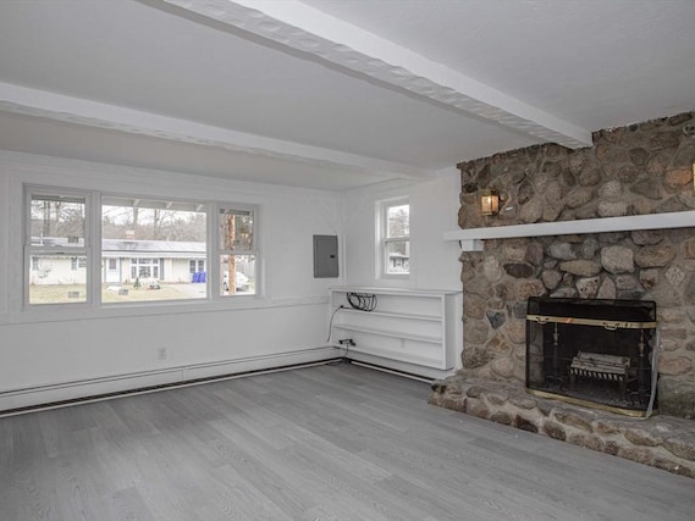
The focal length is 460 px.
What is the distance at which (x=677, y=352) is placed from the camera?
11.1 ft

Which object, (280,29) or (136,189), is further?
(136,189)

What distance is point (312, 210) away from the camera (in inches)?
252

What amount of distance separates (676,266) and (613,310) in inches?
21.1

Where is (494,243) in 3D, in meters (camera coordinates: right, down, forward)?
(1.47, -0.17, 4.59)

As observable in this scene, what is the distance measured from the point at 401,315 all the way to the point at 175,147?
3025mm

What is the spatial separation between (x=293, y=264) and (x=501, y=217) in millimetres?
2865

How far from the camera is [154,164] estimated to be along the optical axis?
4.76 meters

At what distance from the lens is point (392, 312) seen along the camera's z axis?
5762 mm

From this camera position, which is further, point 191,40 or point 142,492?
point 142,492

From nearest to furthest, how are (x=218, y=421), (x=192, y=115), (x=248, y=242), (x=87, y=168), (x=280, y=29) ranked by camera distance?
(x=280, y=29) → (x=192, y=115) → (x=218, y=421) → (x=87, y=168) → (x=248, y=242)

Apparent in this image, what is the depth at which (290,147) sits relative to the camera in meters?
4.03

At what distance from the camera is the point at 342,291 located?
6145 mm

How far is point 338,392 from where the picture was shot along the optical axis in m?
4.82

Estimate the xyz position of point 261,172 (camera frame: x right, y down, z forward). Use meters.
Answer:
(-0.97, -1.00, 5.24)

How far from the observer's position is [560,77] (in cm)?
268

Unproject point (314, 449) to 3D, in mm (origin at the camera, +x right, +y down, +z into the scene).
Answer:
(-240, 1378, 3347)

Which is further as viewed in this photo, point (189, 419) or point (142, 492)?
point (189, 419)

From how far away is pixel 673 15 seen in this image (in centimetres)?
201

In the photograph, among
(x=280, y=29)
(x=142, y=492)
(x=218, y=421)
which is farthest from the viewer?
(x=218, y=421)

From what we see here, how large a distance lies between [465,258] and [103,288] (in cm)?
384

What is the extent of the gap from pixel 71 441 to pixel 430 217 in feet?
13.1

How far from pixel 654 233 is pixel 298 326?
13.8 feet
